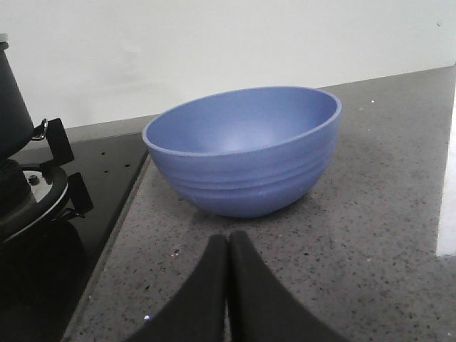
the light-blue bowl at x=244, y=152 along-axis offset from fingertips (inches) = 3.6
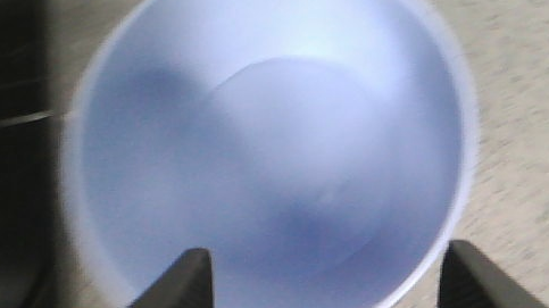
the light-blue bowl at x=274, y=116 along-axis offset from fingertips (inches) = 6.5
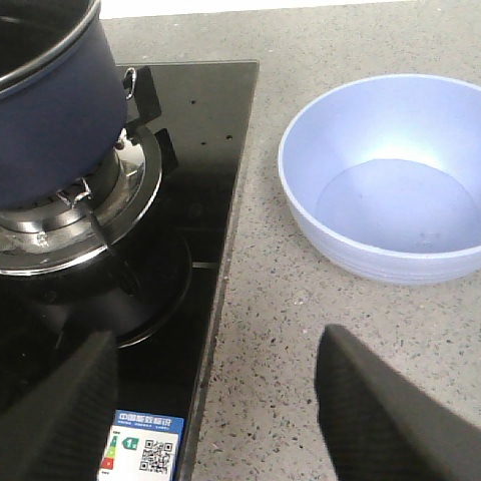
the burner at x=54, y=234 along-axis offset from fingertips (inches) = 9.7
